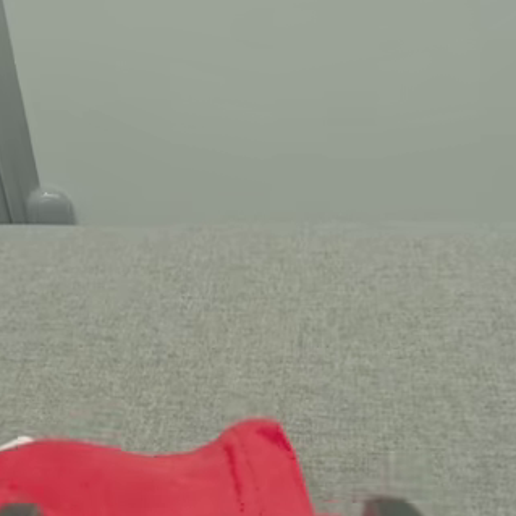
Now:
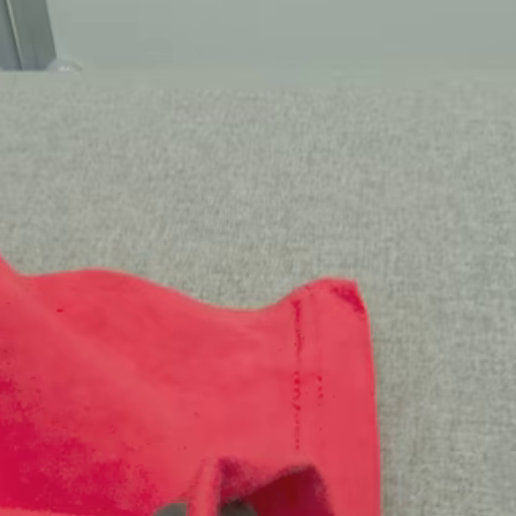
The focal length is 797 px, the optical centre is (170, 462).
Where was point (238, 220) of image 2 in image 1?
[233, 415]
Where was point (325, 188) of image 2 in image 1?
[319, 375]
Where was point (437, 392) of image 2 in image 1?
out of view
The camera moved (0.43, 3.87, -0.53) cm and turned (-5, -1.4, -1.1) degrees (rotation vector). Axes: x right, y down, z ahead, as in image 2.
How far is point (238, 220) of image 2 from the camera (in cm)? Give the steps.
Match in image 1: (233, 415)
Lens distortion: small
With the camera's turn undone = (233, 415) rotated by (5, 1.4, 1.1) degrees = (255, 346)
Parallax in y = 346 - 220 = 126 px
Pixels from centre = 346 - 462 = -116 px
Depth = (focal length * move down - pixels from centre * move ahead) / parallax = (797 * 3.87 - (-116) * (-0.53)) / 126 = (3084.39 - 61.48) / 126 = 3022.91 / 126 = 24.0 cm
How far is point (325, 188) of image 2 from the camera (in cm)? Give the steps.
Match in image 1: (319, 375)
Lens distortion: small
With the camera's turn undone = (319, 375) rotated by (5, 1.4, 1.1) degrees = (344, 306)
Parallax in y = 306 - 188 = 118 px
Pixels from centre = 306 - 462 = -156 px
Depth = (focal length * move down - pixels from centre * move ahead) / parallax = (797 * 3.87 - (-156) * (-0.53)) / 118 = (3084.39 - 82.68) / 118 = 3001.71 / 118 = 25.4 cm
